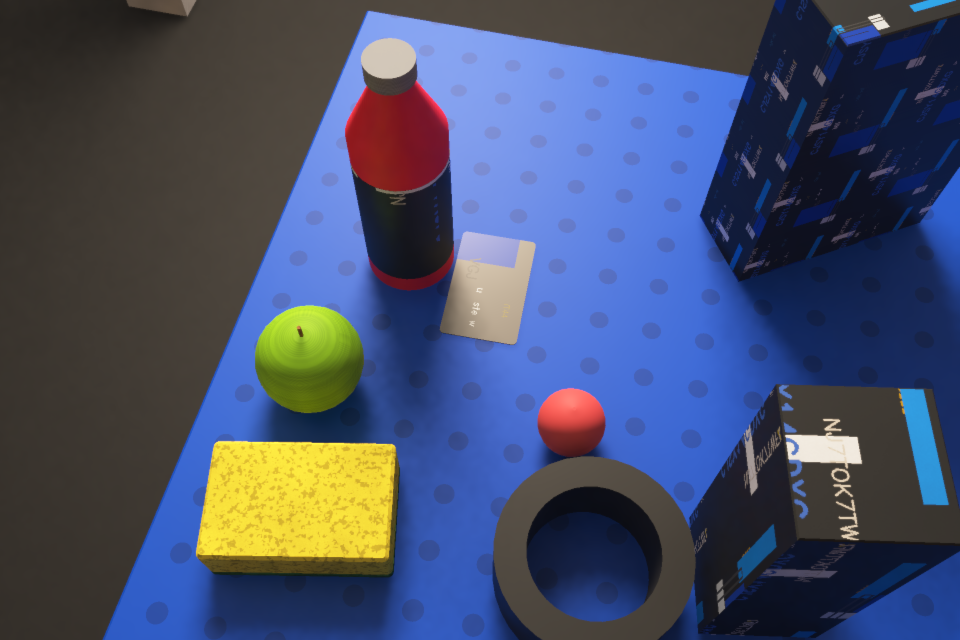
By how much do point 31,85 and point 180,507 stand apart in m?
1.261

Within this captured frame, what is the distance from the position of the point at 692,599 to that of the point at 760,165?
26.9 centimetres

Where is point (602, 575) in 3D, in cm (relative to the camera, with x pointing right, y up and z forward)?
(7.4, -15.4, 55.8)

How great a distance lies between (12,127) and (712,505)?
142.1 centimetres

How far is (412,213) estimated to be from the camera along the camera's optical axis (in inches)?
22.72

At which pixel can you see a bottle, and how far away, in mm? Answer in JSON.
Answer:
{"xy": [401, 170], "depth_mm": 539}

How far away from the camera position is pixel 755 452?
0.434 metres

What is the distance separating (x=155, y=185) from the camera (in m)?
1.472

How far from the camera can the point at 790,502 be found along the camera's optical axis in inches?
15.03

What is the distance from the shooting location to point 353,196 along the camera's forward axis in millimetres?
696

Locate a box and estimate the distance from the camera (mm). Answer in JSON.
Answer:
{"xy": [823, 510], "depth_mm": 377}

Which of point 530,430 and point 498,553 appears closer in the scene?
point 498,553

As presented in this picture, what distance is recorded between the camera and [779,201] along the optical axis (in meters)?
0.577

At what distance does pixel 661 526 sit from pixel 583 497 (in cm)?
5.1

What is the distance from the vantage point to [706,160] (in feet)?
2.340

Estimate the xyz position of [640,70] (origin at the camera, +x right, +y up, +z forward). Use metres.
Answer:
(0.131, 0.204, 0.759)

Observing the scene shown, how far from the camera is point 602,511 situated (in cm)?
57.0

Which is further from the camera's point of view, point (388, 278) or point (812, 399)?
point (388, 278)

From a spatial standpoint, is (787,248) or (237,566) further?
(787,248)
